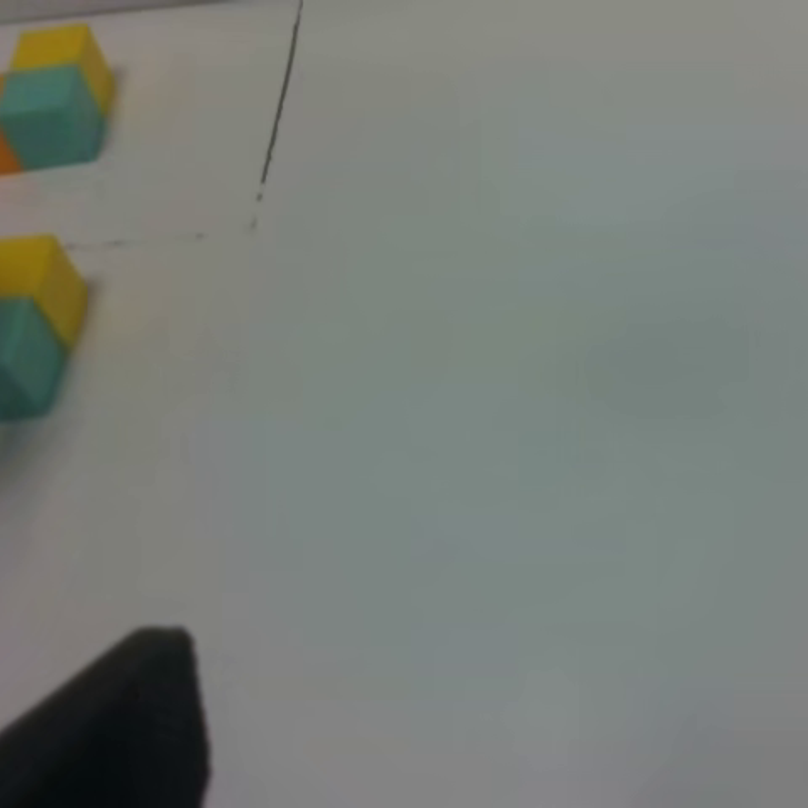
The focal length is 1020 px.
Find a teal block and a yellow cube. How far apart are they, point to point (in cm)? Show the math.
Teal block: pixel (49, 116), depth ≈ 51.9 cm
Yellow cube: pixel (68, 42), depth ≈ 55.1 cm
Gap in the image plane ≈ 4.8 cm
Depth gap = 55.1 - 51.9 = 3.2 cm
Straight-line distance = √(gap in the image plane² + depth gap²) = √(4.8² + 3.2²) = 5.8 cm
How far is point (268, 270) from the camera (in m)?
0.485
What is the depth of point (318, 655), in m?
0.363
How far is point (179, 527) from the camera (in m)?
0.398
